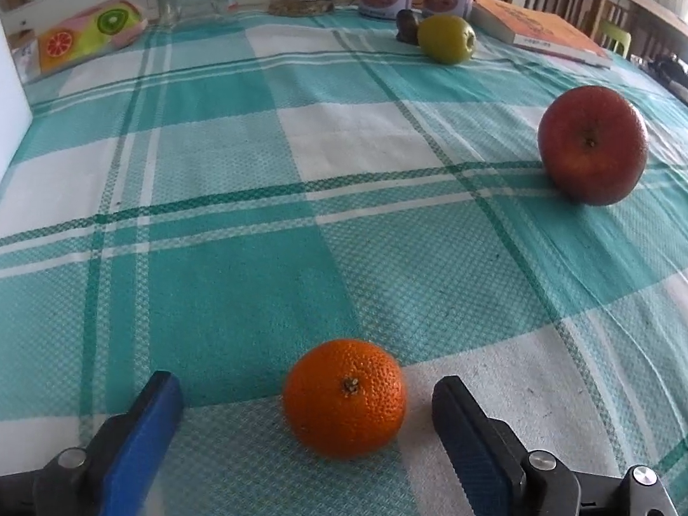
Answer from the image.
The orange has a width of 3 centimetres.
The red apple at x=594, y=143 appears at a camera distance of 15 centimetres.
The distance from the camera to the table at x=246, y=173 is 19 centimetres.
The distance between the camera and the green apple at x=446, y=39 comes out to 27 centimetres.
